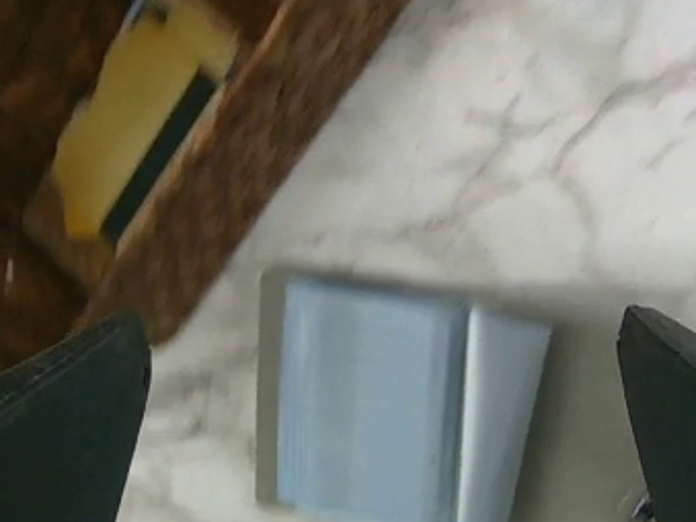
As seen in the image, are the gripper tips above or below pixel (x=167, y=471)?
above
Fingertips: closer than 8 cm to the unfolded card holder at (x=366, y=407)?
no
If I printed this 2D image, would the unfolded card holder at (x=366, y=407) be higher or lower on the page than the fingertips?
lower
